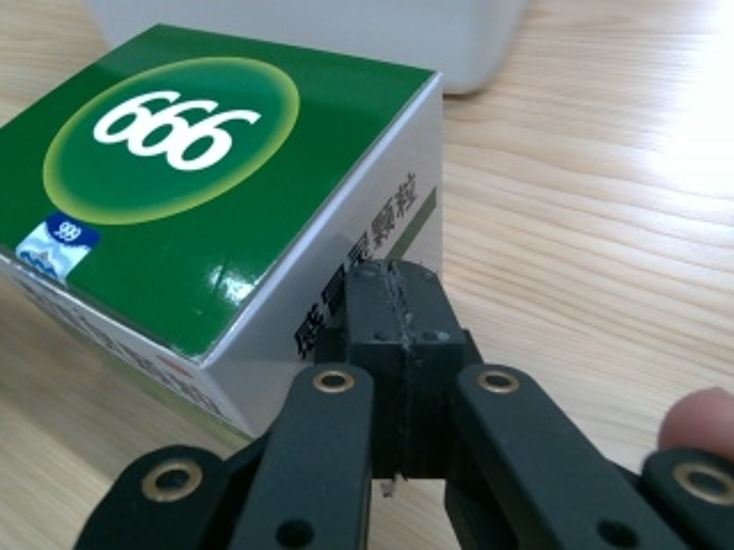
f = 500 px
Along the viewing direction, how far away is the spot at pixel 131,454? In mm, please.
138 mm, roughly.
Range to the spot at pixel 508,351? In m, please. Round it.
0.14 m or so.
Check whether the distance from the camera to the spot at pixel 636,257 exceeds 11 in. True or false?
False.
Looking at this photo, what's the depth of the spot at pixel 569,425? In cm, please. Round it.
Maybe 6 cm.
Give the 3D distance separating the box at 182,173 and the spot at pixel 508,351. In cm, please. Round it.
Just about 10 cm.
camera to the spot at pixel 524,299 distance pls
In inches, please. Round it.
Close to 6 in.
